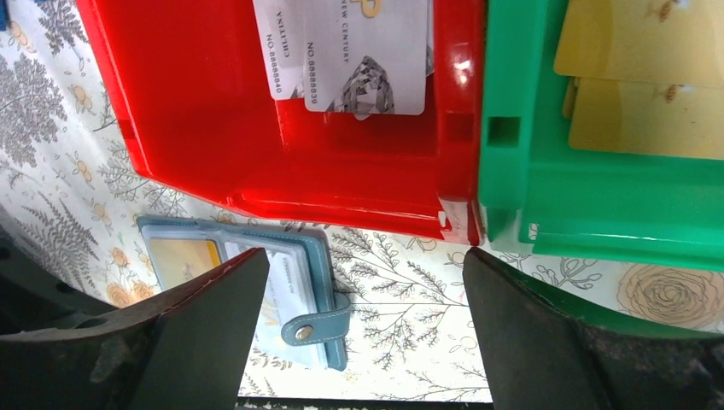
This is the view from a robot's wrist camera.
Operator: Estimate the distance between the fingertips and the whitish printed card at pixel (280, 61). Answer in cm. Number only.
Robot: 9.0
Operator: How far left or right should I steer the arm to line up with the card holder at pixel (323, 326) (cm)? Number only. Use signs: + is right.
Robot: -2.3
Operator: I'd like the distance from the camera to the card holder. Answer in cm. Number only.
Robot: 20.9
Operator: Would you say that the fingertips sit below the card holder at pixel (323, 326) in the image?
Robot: no
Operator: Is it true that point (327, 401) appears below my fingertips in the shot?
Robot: yes
